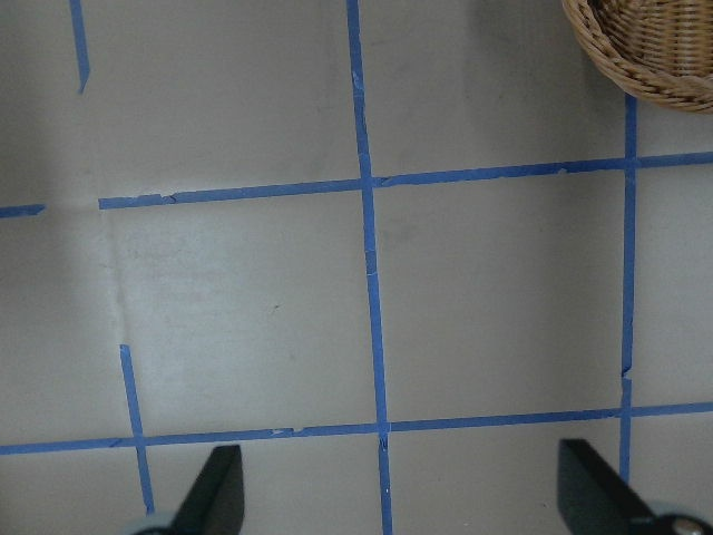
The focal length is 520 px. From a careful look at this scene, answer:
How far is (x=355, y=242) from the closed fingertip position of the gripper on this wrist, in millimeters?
332

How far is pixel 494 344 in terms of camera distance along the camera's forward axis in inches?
19.51

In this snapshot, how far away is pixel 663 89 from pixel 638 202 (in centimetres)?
11.7

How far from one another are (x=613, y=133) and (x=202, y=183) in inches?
14.64

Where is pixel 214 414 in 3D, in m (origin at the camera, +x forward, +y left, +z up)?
(0.515, 0.143, -0.145)

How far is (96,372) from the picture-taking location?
510 millimetres

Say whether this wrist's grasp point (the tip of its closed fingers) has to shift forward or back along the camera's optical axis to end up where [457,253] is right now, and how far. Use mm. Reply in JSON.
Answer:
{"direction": "forward", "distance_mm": 321}

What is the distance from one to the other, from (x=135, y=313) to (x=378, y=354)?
237 millimetres

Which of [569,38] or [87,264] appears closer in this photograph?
[569,38]

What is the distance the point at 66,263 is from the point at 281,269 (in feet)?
0.67

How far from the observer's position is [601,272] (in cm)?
48.1

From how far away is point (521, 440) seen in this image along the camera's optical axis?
51.2cm

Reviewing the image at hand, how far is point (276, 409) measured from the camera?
51.2 centimetres

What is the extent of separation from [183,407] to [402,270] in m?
0.26

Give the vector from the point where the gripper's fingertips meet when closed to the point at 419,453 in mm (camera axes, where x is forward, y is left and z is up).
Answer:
(357, -49, -127)

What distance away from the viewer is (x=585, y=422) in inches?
19.97

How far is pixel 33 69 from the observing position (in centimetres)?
46.2

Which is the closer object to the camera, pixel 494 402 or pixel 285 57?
pixel 285 57

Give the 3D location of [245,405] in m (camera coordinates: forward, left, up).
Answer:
(0.512, 0.112, -0.136)

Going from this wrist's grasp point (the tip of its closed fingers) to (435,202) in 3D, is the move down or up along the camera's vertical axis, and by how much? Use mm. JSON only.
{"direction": "up", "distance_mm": 117}

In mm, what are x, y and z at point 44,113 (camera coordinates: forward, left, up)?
(468, 286, 140)

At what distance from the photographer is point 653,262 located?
47.8cm

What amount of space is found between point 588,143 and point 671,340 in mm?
204

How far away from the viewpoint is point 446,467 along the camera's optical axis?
51.9 cm
